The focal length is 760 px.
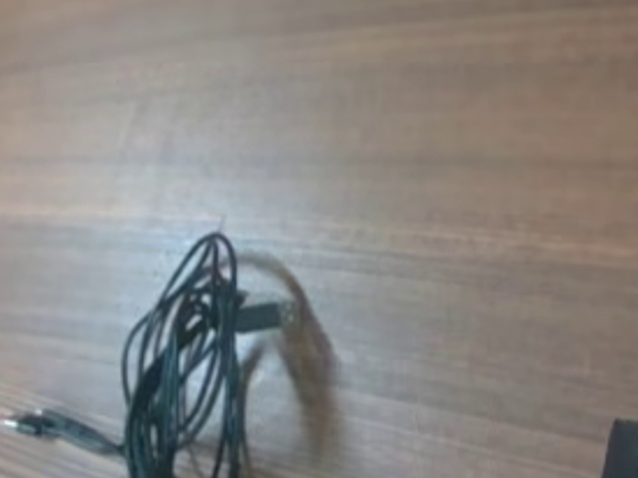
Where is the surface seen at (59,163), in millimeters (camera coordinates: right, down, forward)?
(-202, -59, 569)

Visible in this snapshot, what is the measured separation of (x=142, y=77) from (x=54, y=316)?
0.191 m

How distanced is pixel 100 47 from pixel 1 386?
27.7 centimetres

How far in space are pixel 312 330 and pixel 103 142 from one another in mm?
238

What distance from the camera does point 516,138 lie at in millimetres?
420

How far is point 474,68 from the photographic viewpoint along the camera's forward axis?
446 mm

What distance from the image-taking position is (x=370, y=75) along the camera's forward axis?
477 millimetres

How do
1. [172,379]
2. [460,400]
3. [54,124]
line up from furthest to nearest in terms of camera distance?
[54,124], [172,379], [460,400]

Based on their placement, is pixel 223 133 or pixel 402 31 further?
pixel 223 133

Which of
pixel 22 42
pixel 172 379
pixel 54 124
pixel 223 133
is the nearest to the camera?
pixel 172 379

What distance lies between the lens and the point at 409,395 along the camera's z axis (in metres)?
0.394

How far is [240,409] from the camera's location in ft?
1.412

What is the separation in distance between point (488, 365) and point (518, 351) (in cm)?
1.6

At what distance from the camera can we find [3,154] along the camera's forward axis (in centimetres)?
60.2

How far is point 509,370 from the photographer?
379 millimetres

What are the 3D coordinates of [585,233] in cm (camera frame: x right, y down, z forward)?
(13.2, -0.4, 38.6)

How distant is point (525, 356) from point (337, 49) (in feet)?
0.764

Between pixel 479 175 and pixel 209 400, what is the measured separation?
0.197 meters

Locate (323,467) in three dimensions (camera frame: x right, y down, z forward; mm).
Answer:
(2, 117, 399)

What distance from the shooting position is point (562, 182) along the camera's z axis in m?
0.401

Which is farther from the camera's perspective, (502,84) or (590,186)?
(502,84)

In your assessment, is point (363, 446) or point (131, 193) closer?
point (363, 446)

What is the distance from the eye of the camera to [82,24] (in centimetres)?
62.2
